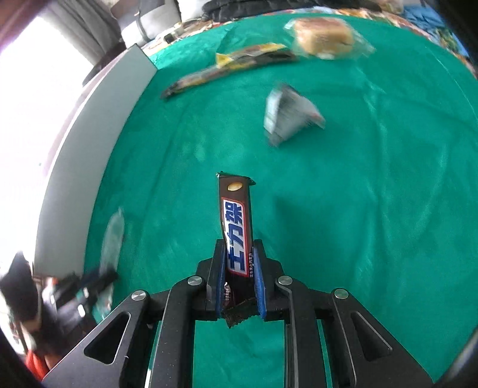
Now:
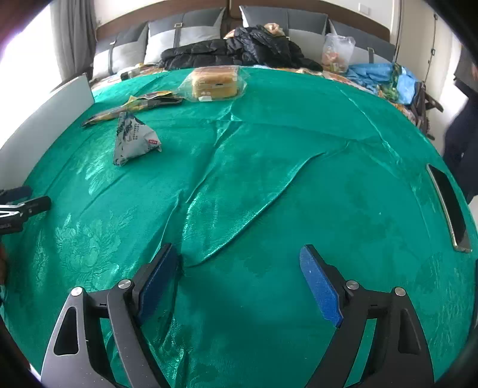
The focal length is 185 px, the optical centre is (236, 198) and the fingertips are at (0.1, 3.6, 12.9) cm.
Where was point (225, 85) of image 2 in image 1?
[348, 43]
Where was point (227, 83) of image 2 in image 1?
[348, 41]
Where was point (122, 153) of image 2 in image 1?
[279, 132]
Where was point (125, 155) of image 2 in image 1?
[283, 135]
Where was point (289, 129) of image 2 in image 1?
[422, 106]
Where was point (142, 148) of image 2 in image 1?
[302, 125]
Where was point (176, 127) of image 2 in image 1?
[317, 94]
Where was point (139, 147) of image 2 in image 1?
[300, 125]
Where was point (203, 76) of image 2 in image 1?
[320, 31]
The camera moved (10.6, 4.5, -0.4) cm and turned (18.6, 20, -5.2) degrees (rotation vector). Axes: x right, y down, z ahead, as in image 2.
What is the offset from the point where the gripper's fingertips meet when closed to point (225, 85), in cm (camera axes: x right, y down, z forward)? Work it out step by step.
Match in image 1: (348, 43)
Lens distortion: too large to triangulate
Depth ≈ 23.9 cm
Right of the camera ≈ -1.6 cm
Down from the camera ≈ -17.0 cm
From the fingertips = (right, down, depth) - fingertips = (-1.6, -17.0, 23.9) - (0.1, 3.6, 12.9) = (-1.7, -20.6, 11.0) cm
Between the fingers? no
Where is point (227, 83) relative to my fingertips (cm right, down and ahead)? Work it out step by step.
Match in image 1: (348, 41)
Lens distortion: too large to triangulate
Depth ≈ 23.5 cm
Right of the camera ≈ -1.2 cm
Down from the camera ≈ -17.1 cm
From the fingertips = (right, down, depth) - fingertips = (-1.2, -17.1, 23.5) - (0.1, 3.6, 12.9) = (-1.3, -20.7, 10.6) cm
Between the fingers? no
